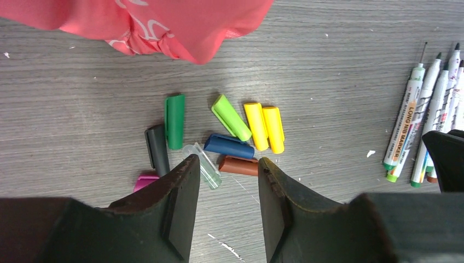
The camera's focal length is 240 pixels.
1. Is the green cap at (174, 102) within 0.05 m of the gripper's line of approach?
yes
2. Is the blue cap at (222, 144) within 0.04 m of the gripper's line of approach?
yes
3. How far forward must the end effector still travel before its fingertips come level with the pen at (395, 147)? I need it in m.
~0.061 m
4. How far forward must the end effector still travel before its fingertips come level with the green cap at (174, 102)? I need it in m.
~0.042 m
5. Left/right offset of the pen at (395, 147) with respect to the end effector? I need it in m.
0.171 m right
